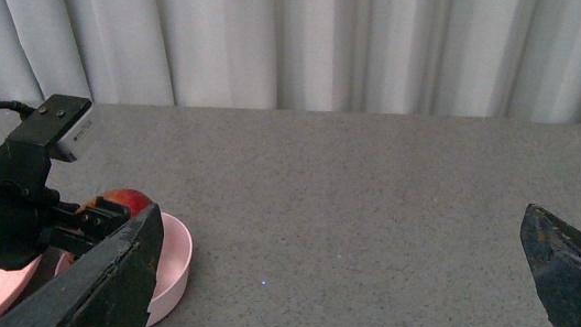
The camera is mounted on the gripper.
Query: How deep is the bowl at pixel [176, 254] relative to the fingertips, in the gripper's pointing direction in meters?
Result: 0.229 m.
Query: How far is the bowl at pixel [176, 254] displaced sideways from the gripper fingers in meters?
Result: Left: 0.128 m.
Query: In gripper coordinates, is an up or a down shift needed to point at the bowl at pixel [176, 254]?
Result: Down.
